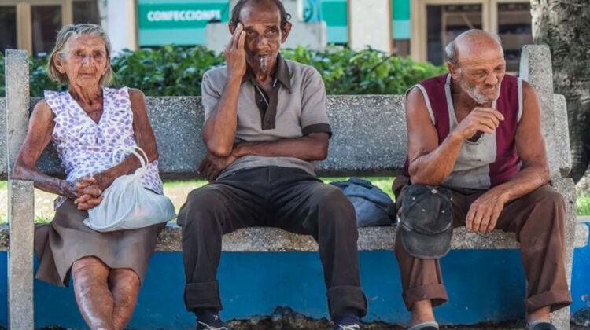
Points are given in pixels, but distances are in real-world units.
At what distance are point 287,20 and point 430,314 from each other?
6.71 ft

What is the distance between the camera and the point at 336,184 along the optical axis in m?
9.69

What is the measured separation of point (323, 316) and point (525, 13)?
2135 cm

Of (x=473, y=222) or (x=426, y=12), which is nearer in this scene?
(x=473, y=222)

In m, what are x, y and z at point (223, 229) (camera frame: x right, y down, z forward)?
(-0.29, 0.26, 8.61)

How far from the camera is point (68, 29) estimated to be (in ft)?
31.0

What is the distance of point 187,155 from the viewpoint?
10203mm

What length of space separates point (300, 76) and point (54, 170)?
1.24 m

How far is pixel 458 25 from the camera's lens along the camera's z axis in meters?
31.3

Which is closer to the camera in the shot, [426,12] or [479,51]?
[479,51]

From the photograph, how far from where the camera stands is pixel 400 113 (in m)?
10.4

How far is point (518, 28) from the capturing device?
101ft

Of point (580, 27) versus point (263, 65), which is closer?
point (263, 65)

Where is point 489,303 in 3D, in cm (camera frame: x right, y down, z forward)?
(94, 67, 1004)

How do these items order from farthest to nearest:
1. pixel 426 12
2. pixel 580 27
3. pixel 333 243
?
1. pixel 426 12
2. pixel 580 27
3. pixel 333 243

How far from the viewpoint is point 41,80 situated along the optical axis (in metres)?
14.2

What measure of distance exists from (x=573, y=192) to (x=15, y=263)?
239 cm

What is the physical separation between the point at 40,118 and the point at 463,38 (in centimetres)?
191

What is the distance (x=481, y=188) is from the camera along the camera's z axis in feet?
29.6

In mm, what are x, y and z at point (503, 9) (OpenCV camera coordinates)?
(3108, -2312, 31016)

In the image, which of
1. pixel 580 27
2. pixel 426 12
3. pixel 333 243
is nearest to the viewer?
pixel 333 243

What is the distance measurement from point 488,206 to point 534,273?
0.33m

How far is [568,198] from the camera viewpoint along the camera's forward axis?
29.1 feet
